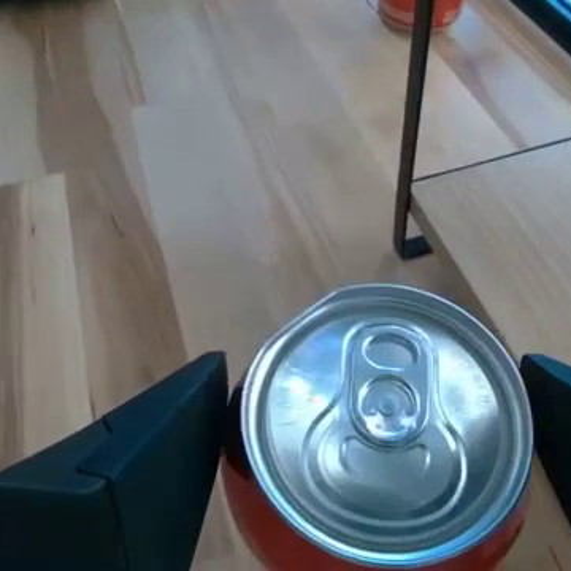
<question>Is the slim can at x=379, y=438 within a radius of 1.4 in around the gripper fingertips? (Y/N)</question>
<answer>Y.</answer>
